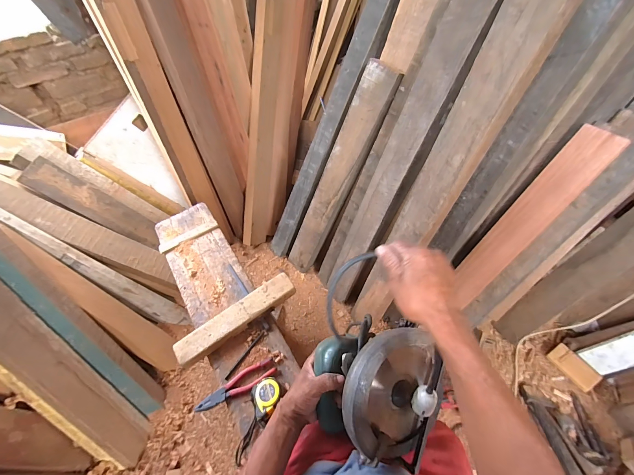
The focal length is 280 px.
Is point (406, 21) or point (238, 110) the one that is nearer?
point (406, 21)

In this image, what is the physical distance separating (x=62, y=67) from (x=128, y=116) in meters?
0.265

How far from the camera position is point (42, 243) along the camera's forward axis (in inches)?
36.72

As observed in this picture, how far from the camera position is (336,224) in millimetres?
1328

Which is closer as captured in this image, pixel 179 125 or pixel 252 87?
pixel 179 125

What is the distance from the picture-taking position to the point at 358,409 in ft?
1.402

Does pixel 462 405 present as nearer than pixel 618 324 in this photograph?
Yes

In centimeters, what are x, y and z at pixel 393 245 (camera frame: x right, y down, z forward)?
(11.0, 1.1, 40.7)

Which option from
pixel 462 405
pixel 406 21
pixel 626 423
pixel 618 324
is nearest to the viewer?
pixel 462 405

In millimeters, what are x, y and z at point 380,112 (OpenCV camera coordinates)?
(211, -417, 948)

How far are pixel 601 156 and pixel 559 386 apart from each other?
0.962 metres

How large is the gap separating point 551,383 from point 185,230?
5.144 ft

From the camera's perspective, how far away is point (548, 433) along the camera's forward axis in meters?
1.026

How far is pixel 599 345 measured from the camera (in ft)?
3.965

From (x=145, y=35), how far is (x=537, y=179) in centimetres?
131.1

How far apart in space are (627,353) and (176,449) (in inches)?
66.76

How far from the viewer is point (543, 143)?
781mm

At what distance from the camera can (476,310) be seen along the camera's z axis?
42.53 inches

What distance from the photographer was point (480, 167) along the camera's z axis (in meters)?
0.791

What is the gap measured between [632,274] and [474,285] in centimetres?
65.6

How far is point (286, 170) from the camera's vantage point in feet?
5.240

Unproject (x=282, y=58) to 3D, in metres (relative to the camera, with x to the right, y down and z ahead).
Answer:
(-0.171, -0.882, 1.399)

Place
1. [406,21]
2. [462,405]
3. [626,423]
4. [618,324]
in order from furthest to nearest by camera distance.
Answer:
[618,324]
[626,423]
[406,21]
[462,405]
